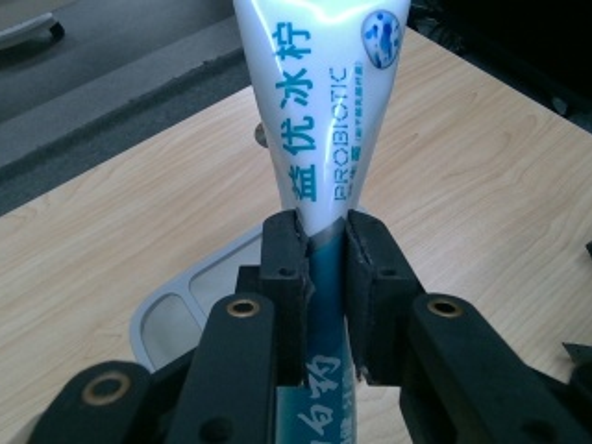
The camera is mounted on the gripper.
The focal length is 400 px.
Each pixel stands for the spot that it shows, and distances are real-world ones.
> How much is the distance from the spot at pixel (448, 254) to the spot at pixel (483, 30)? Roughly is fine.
The real-world distance between the spot at pixel (448, 254) and the spot at pixel (483, 30) is approximately 1233 mm.
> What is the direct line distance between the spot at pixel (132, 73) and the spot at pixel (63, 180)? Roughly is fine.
Between the spot at pixel (132, 73) and the spot at pixel (63, 180), the distance is 495 mm.
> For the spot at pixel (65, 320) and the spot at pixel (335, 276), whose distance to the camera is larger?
Ranking the spot at pixel (65, 320) and the spot at pixel (335, 276) by depth, the farther comes out as the spot at pixel (65, 320).
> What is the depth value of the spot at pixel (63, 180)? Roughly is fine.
The picture puts the spot at pixel (63, 180) at a depth of 1186 mm.
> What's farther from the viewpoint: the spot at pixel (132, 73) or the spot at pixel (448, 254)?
Measured from the camera, the farther of the spot at pixel (132, 73) and the spot at pixel (448, 254) is the spot at pixel (132, 73).
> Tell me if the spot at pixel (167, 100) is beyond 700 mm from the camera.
yes
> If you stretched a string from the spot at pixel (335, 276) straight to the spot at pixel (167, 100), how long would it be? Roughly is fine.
Taking depth into account, the spot at pixel (335, 276) and the spot at pixel (167, 100) are 1415 mm apart.
